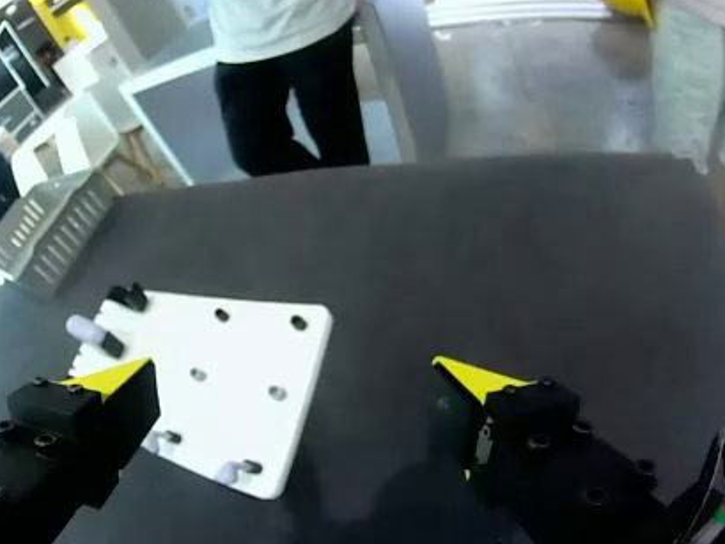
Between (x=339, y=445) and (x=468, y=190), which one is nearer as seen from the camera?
(x=339, y=445)

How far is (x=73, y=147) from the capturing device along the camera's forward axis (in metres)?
1.172

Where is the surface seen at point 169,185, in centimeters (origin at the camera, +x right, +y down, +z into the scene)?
(-116.8, -51.8, 202.6)

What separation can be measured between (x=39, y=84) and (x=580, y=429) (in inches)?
244.37

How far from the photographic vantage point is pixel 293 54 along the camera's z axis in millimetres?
723

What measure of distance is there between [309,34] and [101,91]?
1832 millimetres

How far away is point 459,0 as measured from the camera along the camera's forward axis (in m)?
2.083

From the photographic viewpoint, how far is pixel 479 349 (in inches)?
10.00

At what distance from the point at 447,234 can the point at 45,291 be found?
56.9cm

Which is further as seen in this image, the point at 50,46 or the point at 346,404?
the point at 50,46

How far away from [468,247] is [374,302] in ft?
0.295

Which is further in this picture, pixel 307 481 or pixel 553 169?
pixel 553 169

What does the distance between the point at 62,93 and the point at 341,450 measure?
19.679ft

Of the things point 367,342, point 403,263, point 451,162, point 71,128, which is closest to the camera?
point 367,342

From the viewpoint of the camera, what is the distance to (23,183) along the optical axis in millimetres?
1212

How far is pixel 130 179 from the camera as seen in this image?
79.25 inches

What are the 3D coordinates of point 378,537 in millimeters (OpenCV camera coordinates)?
(17, 170, 195)

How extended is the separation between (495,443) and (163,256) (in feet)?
1.444

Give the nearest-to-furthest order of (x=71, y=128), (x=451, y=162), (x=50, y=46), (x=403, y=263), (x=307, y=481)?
(x=307, y=481) → (x=403, y=263) → (x=451, y=162) → (x=71, y=128) → (x=50, y=46)

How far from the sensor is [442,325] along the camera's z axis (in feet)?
0.898

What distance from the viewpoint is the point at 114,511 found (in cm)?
23.1

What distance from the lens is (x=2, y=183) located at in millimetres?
1847

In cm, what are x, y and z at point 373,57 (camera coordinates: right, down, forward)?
(4.4, -56.9, 89.0)
